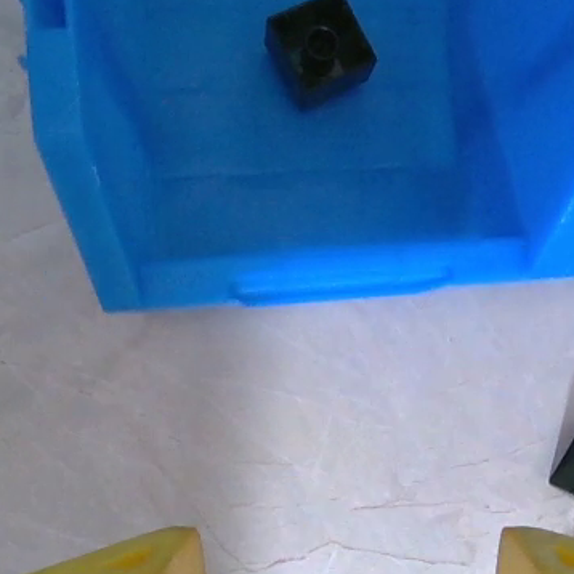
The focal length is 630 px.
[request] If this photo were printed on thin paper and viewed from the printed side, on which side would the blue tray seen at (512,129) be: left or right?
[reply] Right.
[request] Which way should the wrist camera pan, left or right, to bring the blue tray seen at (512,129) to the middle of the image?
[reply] Right.
